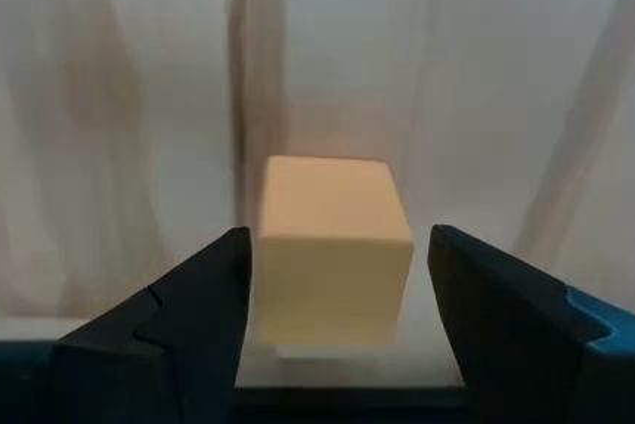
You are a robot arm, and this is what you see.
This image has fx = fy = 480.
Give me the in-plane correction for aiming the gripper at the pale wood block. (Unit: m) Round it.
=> 0.00 to the left, 0.01 up
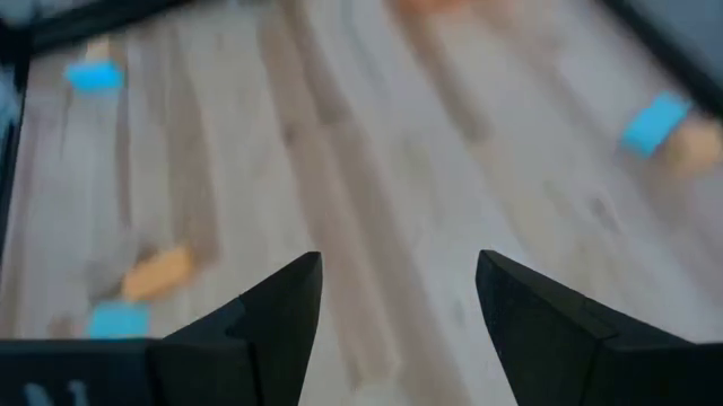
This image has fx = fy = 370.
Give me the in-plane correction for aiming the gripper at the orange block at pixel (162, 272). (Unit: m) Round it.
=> 0.20 to the left, 0.12 down
